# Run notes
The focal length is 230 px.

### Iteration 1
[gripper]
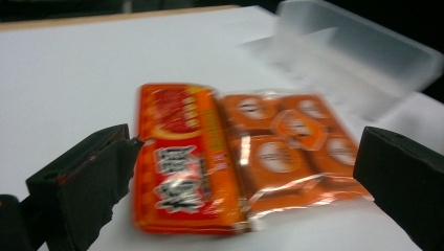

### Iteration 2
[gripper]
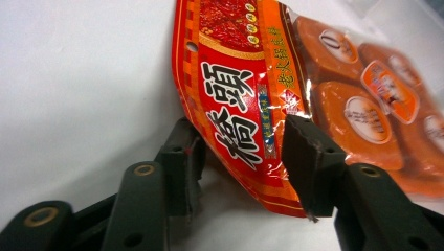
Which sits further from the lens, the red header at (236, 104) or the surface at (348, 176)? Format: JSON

{"result": "red header at (236, 104)"}

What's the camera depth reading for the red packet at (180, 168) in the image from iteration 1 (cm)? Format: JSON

{"result_cm": 20}


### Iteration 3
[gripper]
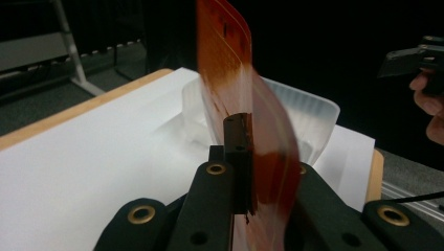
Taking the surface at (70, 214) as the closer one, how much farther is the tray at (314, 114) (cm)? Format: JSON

{"result_cm": 11}

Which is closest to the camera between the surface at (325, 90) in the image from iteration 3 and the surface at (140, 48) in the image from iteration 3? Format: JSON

{"result": "surface at (325, 90) in the image from iteration 3"}

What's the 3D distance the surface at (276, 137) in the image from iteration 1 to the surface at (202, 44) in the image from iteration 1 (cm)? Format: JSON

{"result_cm": 24}

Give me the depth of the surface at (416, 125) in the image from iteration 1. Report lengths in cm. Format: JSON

{"result_cm": 36}

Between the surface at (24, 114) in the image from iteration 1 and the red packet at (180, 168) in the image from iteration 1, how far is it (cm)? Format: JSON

{"result_cm": 16}

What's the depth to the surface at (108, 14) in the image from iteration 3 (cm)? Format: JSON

{"result_cm": 215}

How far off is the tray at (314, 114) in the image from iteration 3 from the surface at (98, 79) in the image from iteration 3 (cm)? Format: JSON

{"result_cm": 192}

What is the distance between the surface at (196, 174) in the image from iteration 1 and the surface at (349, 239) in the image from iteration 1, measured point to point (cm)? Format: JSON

{"result_cm": 14}

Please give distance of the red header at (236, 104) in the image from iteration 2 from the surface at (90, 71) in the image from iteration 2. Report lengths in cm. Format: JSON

{"result_cm": 7}

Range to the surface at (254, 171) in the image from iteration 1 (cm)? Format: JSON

{"result_cm": 20}

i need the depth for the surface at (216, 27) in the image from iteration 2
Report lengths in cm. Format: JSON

{"result_cm": 15}

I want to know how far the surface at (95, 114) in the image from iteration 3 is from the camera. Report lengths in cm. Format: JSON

{"result_cm": 45}

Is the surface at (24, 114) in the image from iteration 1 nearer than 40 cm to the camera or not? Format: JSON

{"result": true}

